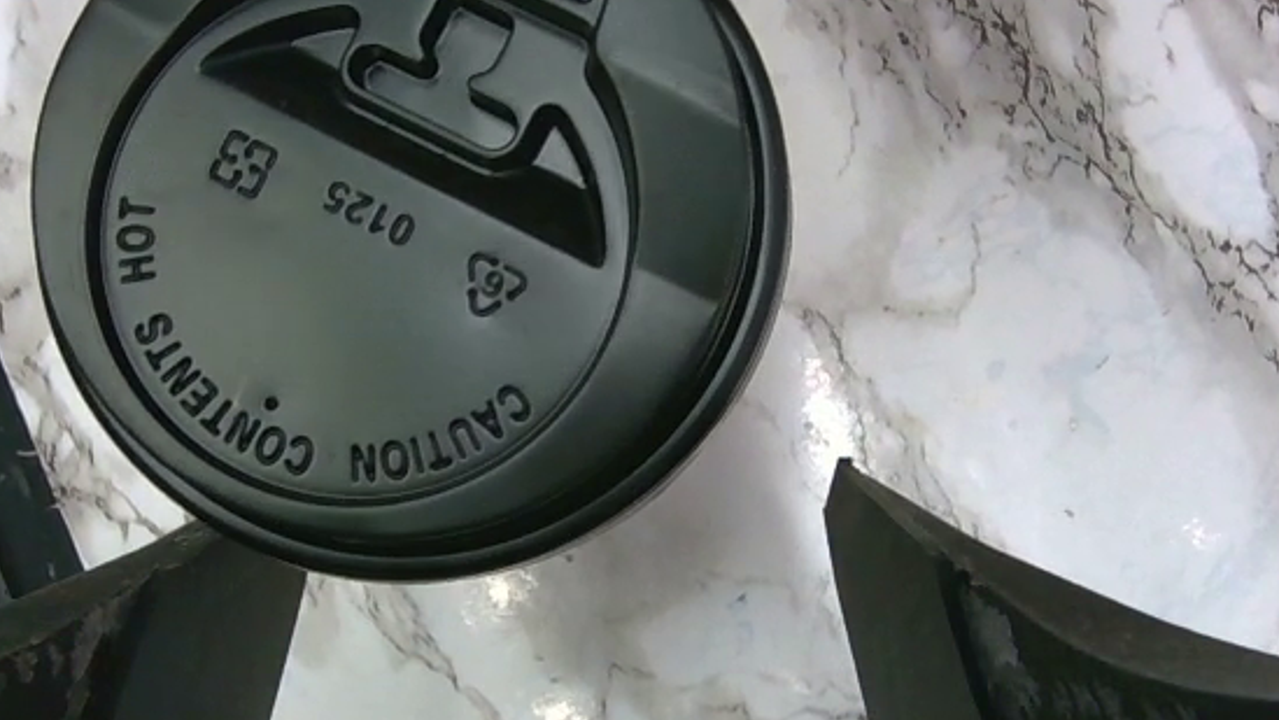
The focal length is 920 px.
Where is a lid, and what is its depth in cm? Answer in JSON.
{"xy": [411, 201], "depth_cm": 9.8}
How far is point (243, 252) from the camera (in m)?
0.098
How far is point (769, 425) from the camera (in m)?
0.220
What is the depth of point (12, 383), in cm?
23.3
